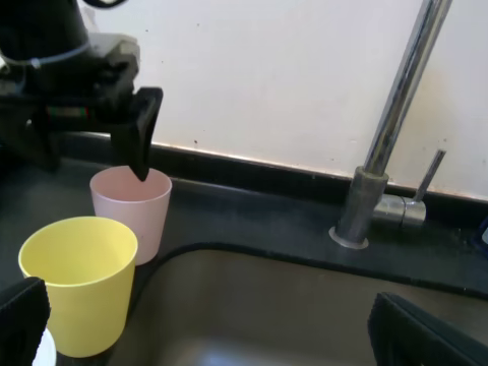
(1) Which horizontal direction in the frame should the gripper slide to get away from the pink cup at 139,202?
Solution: Right.
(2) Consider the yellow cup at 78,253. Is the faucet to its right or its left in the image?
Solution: Right.
